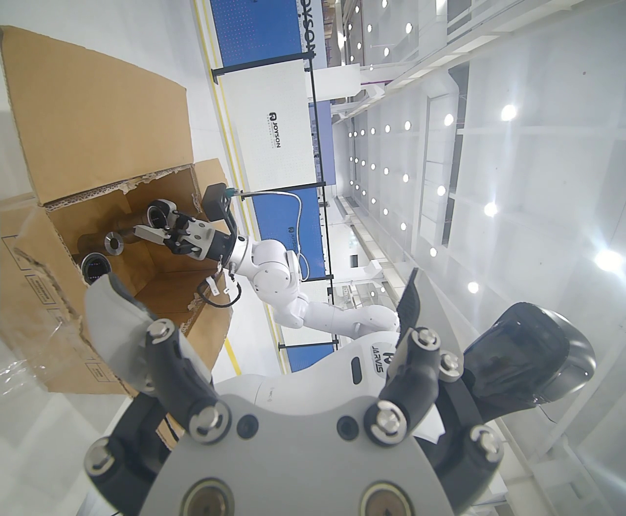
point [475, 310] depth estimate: 5.13 meters
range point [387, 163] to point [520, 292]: 5.19 meters
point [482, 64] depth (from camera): 4.14 meters
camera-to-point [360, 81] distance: 5.70 meters
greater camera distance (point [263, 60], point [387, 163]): Point [387, 163]
